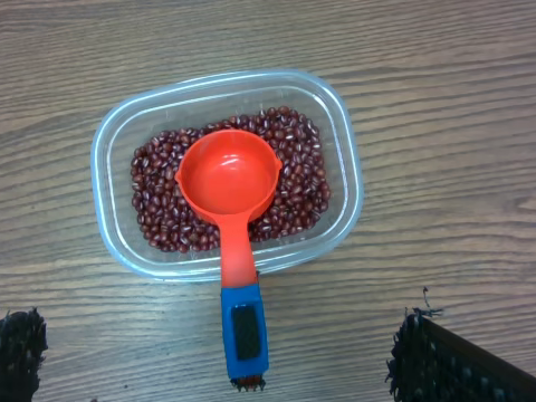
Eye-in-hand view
Q1. Give the straight-line distance between the red plastic scoop at (230, 166) and the tool tip.
A1. 169 mm

Q2. What's the left-right, up-down, front-back correction to get the jaws on the bowl at (195, 102)?
A2. Left by 19 mm, up by 32 mm, forward by 162 mm

Q3. At what distance from the camera does the handle at (238, 257) appear?
A3. 205 mm

